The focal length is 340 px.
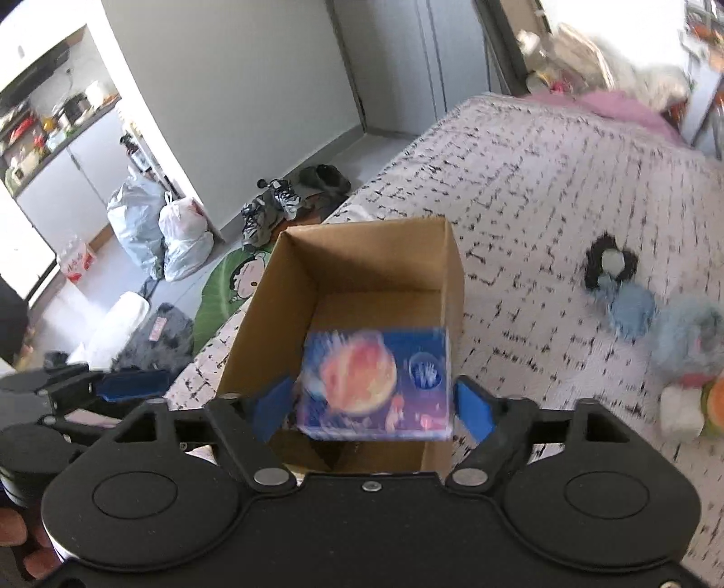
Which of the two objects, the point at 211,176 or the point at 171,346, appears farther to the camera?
the point at 211,176

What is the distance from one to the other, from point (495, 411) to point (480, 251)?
0.290m

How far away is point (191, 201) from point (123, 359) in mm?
684

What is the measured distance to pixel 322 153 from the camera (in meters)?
1.491

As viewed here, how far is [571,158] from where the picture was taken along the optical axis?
1.379 feet

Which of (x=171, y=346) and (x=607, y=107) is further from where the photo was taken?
(x=171, y=346)

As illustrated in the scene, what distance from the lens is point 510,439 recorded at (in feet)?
0.226

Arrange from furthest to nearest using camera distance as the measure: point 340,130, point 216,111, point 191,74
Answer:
point 340,130, point 216,111, point 191,74

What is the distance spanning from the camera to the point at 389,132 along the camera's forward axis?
1.550 meters

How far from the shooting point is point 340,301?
0.356 meters

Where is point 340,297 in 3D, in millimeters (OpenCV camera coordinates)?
(-33, -1, 359)

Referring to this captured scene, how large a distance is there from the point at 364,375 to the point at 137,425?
8.8 cm

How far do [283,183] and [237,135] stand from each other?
0.284 meters

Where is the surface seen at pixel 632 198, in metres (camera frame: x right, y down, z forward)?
(0.361, -0.139, 0.349)

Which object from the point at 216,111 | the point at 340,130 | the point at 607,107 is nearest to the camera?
the point at 607,107

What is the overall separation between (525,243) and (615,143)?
32.5 centimetres

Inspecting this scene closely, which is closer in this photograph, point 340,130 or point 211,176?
point 211,176

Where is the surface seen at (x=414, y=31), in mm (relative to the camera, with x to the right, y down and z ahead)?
(174, -1066, 1030)

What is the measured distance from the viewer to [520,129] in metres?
0.487

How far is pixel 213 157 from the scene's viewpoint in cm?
111.7

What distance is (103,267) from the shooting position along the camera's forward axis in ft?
5.140

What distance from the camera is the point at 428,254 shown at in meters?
0.289

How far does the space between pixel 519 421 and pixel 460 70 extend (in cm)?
138.5
